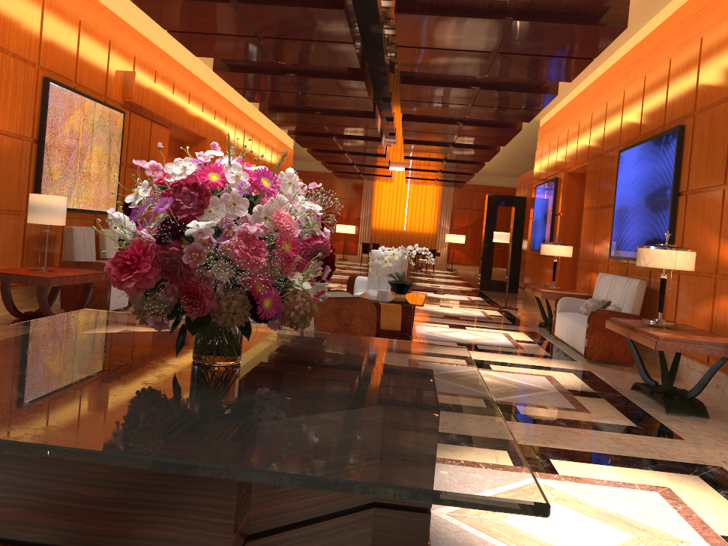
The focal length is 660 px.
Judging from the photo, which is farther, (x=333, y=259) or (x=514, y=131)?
(x=514, y=131)

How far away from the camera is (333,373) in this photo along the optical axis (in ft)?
6.40

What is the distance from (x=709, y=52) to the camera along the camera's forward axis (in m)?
6.40

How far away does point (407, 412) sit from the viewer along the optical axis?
1.60 m

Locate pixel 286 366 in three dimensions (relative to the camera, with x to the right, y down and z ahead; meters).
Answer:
(-0.23, 0.28, 1.99)

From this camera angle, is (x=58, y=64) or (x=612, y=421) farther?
(x=58, y=64)

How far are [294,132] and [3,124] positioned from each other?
8810 mm

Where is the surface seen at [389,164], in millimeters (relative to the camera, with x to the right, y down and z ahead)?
(796, -3386, 20631)

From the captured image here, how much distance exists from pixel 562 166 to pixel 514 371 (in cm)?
715

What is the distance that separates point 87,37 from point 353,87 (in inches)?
142

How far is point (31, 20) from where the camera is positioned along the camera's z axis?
6.88 meters

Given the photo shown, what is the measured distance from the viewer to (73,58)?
7.77 metres

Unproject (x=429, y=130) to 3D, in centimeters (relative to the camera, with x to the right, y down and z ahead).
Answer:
(127, -275, 1271)

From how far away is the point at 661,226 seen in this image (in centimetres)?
717

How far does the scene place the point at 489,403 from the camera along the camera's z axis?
1757 mm

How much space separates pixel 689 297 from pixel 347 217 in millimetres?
22984

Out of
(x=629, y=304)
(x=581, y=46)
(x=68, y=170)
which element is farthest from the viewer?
(x=68, y=170)

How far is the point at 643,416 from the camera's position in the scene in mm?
4989

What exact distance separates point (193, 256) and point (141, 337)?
70 cm

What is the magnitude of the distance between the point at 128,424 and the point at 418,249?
6.63 meters

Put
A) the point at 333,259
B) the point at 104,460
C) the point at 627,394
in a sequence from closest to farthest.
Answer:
the point at 104,460 < the point at 333,259 < the point at 627,394

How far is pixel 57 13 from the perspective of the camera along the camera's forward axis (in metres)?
7.34
